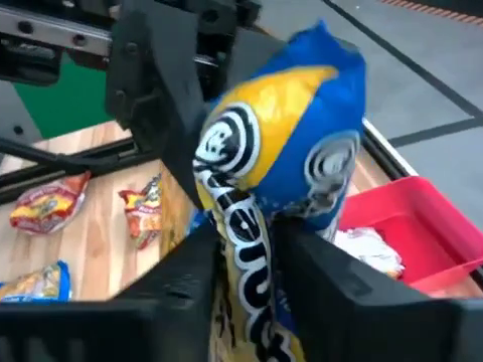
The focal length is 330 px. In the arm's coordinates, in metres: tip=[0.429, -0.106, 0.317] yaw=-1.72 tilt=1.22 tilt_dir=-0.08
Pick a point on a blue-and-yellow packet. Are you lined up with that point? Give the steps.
Blue-and-yellow packet: at (283, 127)
Where the gripper would land if lowered straight down: (256, 236)
Offset right in the image ≈ 0.012 m
Offset up in the image ≈ -0.002 m
Image right, in the arm's axes = (cos(yaw), sin(yaw)) = (cos(-1.72), sin(-1.72)) = (-0.149, -0.989)
Image up, in the arm's axes = (-sin(yaw), cos(yaw)) = (0.989, -0.149)
Move = offset right × image right + offset up × image up = 0.012 × (-0.149, -0.989) + (-0.002) × (0.989, -0.149) = (-0.004, -0.012) m
New position = tip + move = (0.429, -0.106) + (-0.004, -0.012) = (0.425, -0.118) m
Length of the move = √((-0.004)² + (-0.012)²) = 0.013 m
Lined up (within 0.02 m)? 0.013 < 0.02, so yes
